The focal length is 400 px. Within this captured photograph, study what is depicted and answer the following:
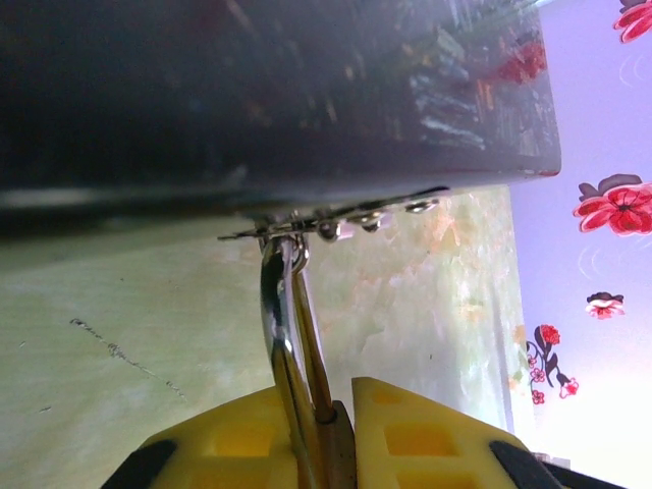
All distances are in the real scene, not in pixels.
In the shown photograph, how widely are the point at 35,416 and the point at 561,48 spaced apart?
2.496ft

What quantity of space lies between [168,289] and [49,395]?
1.48 inches

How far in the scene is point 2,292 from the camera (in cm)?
8.4

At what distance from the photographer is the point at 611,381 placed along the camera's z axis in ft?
1.771

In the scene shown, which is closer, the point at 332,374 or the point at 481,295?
the point at 332,374

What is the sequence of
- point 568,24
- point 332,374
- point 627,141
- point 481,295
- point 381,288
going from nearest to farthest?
point 332,374, point 381,288, point 481,295, point 627,141, point 568,24

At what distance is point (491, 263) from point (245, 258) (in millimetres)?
361

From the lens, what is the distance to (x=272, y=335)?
65 mm

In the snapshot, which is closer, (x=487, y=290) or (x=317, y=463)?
(x=317, y=463)

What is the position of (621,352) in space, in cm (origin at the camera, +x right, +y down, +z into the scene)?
(40.1, 14.7, 53.6)

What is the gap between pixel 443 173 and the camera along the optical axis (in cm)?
6.7

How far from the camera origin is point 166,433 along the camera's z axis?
0.064m

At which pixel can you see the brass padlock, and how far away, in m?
(339, 448), 0.072 m

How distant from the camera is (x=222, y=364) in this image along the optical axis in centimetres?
12.8

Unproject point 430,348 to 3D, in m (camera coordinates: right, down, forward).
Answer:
(0.070, 0.070, 0.268)

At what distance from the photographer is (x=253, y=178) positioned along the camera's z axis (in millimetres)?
42

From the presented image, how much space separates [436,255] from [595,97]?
47.9cm

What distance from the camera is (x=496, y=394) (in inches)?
15.30
